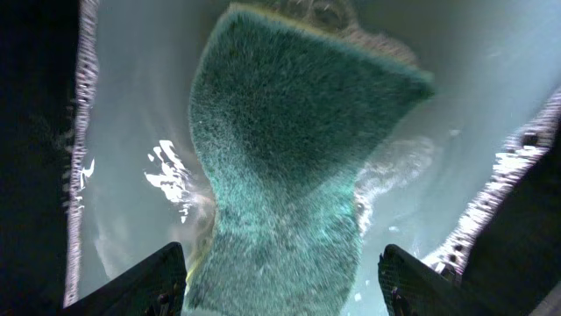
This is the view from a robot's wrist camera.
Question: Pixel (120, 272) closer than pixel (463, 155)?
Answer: no

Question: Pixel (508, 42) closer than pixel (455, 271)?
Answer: yes

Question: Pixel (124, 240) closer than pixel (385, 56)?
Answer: no

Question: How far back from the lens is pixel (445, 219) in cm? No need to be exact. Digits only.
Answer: 13

